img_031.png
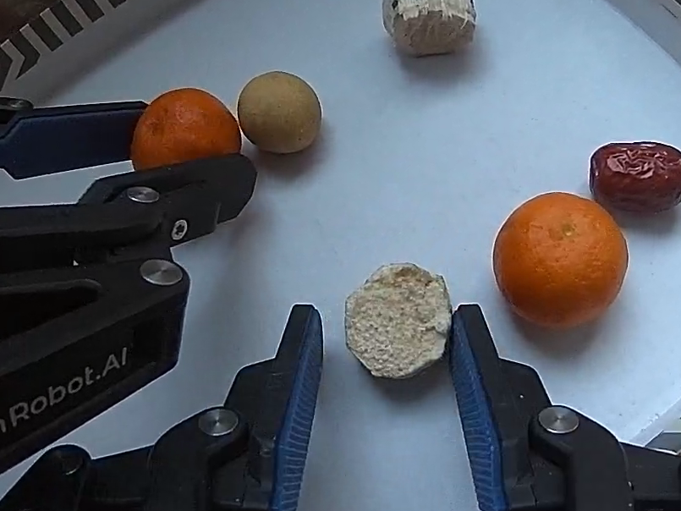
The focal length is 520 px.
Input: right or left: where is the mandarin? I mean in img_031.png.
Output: right
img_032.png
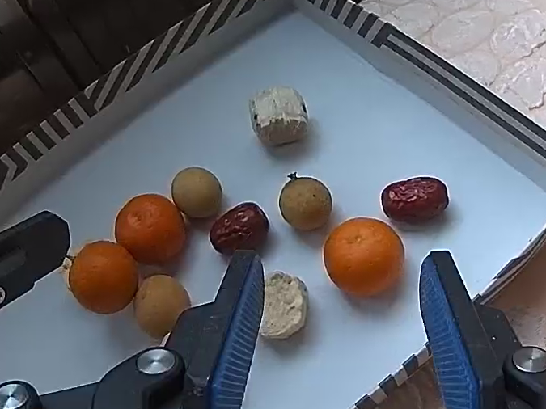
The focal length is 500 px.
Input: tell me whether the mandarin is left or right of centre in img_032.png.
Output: left
